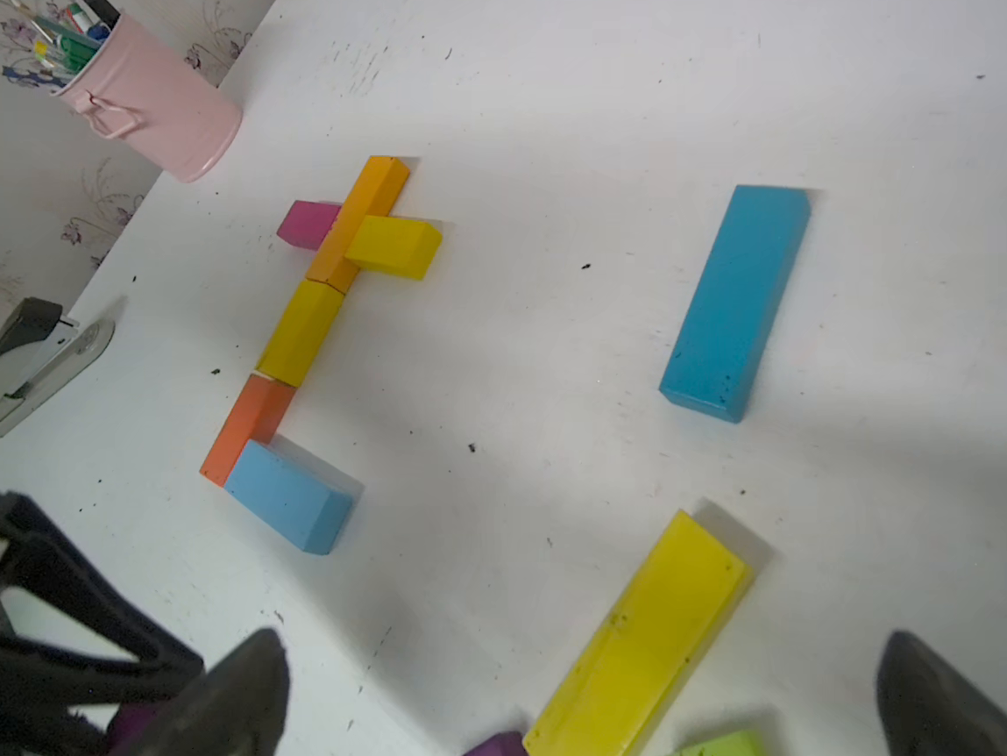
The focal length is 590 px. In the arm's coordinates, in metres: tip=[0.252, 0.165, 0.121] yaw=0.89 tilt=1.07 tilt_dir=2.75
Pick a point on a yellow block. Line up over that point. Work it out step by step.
Yellow block: pixel (684, 591)
Spot straight below the gripper: (743, 682)
Error right in the picture ≈ -0.013 m
Error up in the picture ≈ 0.024 m
Picture right, in the arm's axes = (cos(yaw), sin(yaw)) = (cos(0.89), sin(0.89)) = (0.629, 0.777)
Picture up, in the arm's axes = (-sin(yaw), cos(yaw)) = (-0.777, 0.629)
Move = error right × picture right + error up × picture up = -0.013 × (0.629, 0.777) + 0.024 × (-0.777, 0.629) = (-0.027, 0.005) m
New position = tip + move = (0.252, 0.165) + (-0.027, 0.005) = (0.225, 0.170) m
Distance to move = √((-0.027)² + 0.005²) = 0.027 m
Lined up already (within 0.02 m)? 0.027 ≥ 0.02, so no
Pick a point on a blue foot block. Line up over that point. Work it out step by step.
Blue foot block: pixel (736, 299)
Spot straight below the gripper: (743, 682)
Error right in the picture ≈ 0.018 m
Error up in the picture ≈ 0.119 m
Picture right, in the arm's axes = (cos(yaw), sin(yaw)) = (cos(0.89), sin(0.89)) = (0.629, 0.777)
Picture up, in the arm's axes = (-sin(yaw), cos(yaw)) = (-0.777, 0.629)
Move = error right × picture right + error up × picture up = 0.018 × (0.629, 0.777) + 0.119 × (-0.777, 0.629) = (-0.081, 0.089) m
New position = tip + move = (0.252, 0.165) + (-0.081, 0.089) = (0.171, 0.254) m
Distance to move = √((-0.081)² + 0.089²) = 0.120 m
Lined up already (within 0.02 m)? 0.120 ≥ 0.02, so no
